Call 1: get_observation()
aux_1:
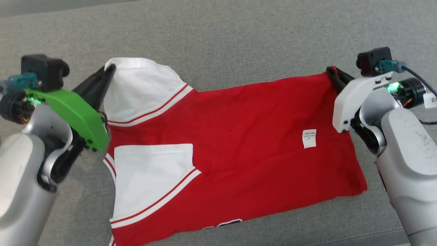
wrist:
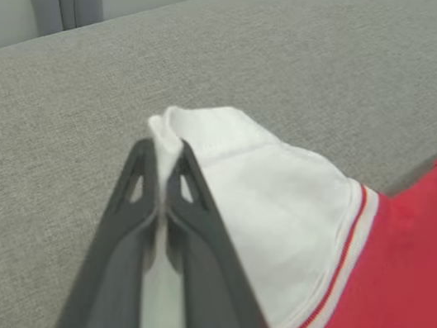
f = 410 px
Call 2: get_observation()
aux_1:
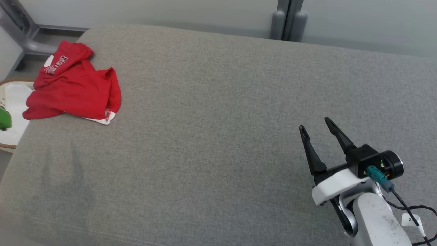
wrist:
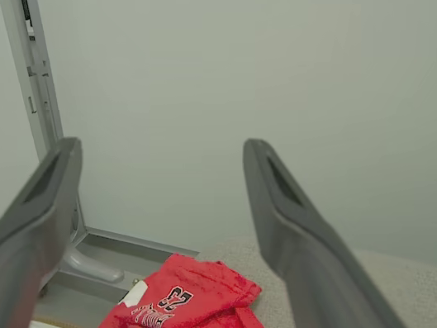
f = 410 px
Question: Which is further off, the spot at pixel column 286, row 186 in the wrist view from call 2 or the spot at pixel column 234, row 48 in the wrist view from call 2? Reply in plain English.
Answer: Probably the spot at pixel column 234, row 48 in the wrist view from call 2.

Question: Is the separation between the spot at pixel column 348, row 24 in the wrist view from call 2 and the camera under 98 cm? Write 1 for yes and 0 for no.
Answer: 1

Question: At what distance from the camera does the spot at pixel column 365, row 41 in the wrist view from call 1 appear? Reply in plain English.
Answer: Depth: 35.0 cm.

